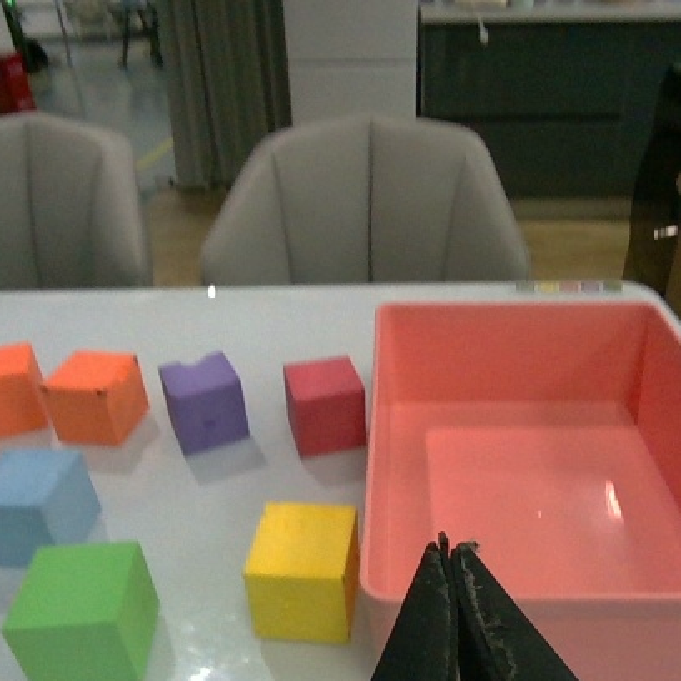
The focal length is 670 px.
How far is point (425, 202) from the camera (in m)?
1.001
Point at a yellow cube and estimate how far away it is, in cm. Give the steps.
Pixel: (298, 573)
Edge pixels: (296, 640), (304, 505)
Apparent size = √((304 − 296)² + (640 − 505)²) = 135 px
Actual size ≈ 8.3 cm
Depth = focal length × actual size / apparent size = 670 × 8.3 / 135 = 41.2 cm
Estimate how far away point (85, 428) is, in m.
0.582
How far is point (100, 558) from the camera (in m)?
0.395
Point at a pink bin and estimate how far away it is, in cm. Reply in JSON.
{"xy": [558, 433], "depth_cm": 59.0}
